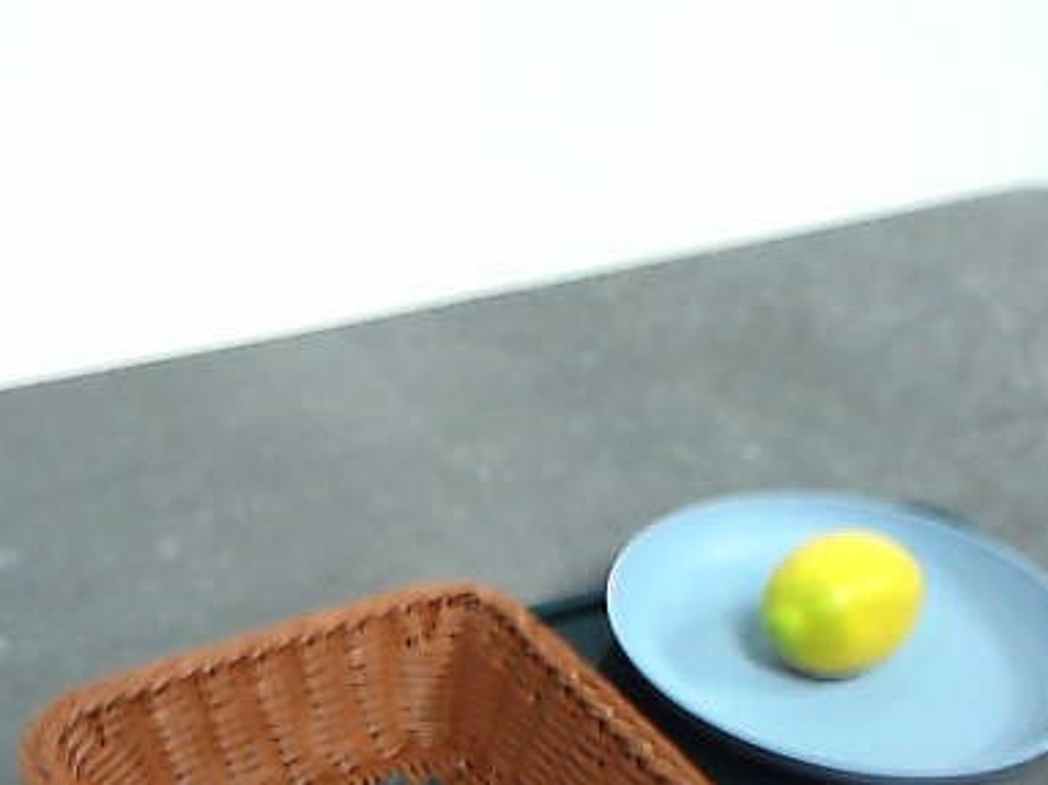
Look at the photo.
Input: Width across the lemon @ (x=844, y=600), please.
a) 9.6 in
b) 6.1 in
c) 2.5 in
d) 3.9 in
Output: c
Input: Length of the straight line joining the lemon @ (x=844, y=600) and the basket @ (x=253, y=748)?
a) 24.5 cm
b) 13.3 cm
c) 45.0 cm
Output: a
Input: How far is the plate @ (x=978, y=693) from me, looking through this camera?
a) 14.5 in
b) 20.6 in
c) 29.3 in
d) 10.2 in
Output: b
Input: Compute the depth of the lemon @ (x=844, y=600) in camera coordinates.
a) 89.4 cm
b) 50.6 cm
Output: b
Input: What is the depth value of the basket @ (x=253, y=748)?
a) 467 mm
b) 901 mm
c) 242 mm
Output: a
